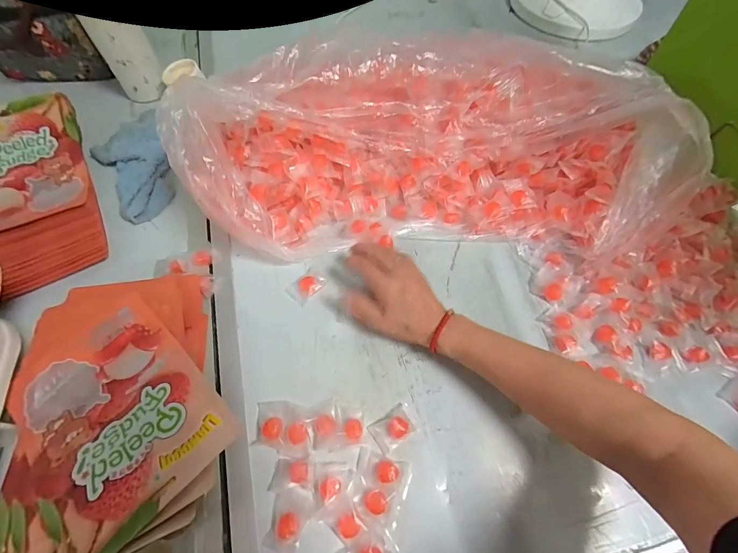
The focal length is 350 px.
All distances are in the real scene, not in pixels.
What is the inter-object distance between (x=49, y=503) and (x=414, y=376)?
0.351 metres

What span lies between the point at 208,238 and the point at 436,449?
401 millimetres

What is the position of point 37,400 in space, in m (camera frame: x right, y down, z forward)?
(-0.344, 0.129, 0.365)

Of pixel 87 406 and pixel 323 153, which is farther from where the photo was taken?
pixel 323 153

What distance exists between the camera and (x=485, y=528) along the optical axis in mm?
338

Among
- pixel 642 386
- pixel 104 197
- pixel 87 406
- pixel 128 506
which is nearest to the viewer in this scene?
pixel 128 506

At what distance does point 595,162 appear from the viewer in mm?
483

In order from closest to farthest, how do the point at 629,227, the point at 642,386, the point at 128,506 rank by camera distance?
1. the point at 128,506
2. the point at 642,386
3. the point at 629,227

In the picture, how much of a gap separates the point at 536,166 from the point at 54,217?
670 mm

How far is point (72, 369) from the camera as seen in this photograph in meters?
0.374

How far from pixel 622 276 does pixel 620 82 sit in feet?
0.822

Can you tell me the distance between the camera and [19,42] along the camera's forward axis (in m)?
0.595

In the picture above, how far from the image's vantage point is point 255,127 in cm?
47.5

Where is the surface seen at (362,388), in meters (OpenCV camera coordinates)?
(-0.008, 0.128, 0.400)

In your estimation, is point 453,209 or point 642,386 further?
point 453,209

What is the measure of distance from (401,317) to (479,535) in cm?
22.0

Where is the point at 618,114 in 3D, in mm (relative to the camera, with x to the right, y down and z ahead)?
(278, -180, 391)

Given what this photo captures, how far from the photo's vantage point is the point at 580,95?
1.679 ft

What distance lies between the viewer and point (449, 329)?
15.16 inches

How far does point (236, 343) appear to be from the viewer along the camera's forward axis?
42.3 centimetres

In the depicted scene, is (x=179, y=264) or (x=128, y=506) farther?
(x=179, y=264)

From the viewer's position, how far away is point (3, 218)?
48.8 cm

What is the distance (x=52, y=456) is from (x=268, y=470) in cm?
19.7
